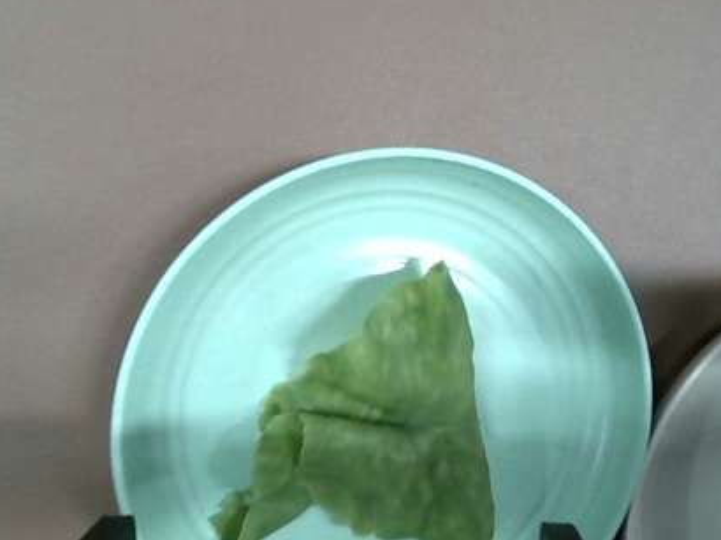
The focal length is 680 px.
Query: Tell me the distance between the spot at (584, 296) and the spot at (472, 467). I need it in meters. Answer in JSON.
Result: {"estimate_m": 0.077}
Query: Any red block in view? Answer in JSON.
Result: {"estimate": false}
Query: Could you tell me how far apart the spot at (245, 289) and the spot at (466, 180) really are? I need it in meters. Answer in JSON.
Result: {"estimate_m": 0.088}
